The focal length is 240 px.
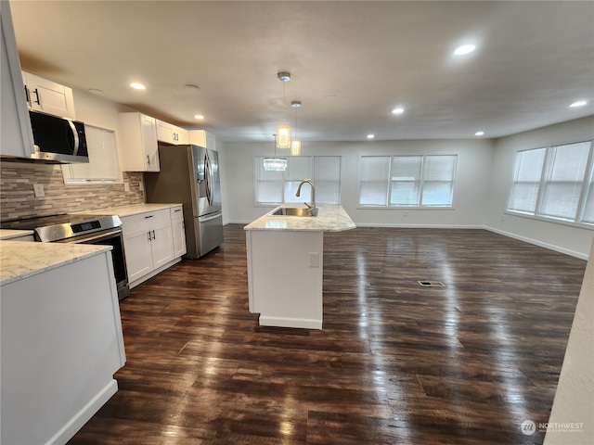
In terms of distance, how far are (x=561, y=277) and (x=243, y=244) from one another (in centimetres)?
515

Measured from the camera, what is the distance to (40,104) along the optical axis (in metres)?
2.18

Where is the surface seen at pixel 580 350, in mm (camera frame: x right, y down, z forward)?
(733, 332, 610)

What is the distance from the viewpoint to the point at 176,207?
3736 mm

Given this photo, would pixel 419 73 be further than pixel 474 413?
Yes

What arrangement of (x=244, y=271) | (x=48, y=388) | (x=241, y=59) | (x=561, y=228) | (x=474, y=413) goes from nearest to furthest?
(x=48, y=388)
(x=474, y=413)
(x=241, y=59)
(x=244, y=271)
(x=561, y=228)

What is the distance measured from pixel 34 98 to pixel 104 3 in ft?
4.46

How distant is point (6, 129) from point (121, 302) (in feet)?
7.37

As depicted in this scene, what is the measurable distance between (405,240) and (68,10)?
578 centimetres

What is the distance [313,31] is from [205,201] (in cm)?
308

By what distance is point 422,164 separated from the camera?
647cm

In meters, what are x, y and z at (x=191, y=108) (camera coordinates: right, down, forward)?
(-1.60, -1.73, 3.59)

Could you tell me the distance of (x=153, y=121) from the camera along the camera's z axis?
11.7 ft

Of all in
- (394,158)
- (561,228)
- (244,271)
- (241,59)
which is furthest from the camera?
(394,158)

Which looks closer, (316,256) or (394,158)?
(316,256)

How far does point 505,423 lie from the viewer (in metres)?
1.33

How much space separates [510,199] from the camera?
5.73 metres

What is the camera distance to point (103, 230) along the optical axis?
2.43 m

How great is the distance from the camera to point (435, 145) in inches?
249

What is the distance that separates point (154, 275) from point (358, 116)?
159 inches

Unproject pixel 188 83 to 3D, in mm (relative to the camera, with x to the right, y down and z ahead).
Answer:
(-1219, -1564, 2662)

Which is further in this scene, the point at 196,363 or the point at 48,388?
the point at 196,363

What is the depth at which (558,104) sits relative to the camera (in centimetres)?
338
